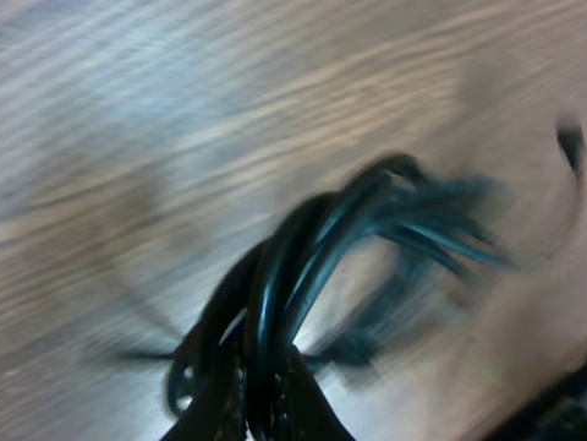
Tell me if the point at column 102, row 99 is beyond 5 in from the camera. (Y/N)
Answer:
Y
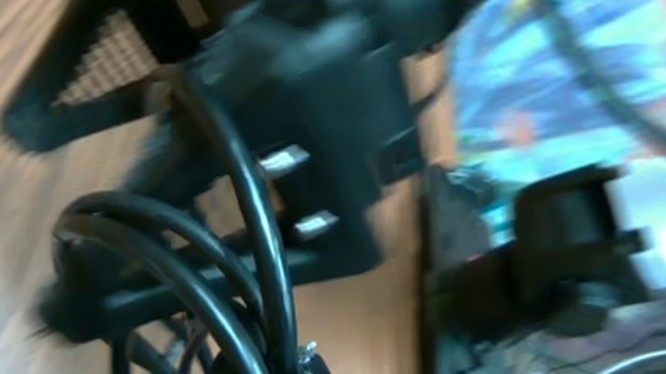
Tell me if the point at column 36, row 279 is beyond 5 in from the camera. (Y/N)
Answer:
Y
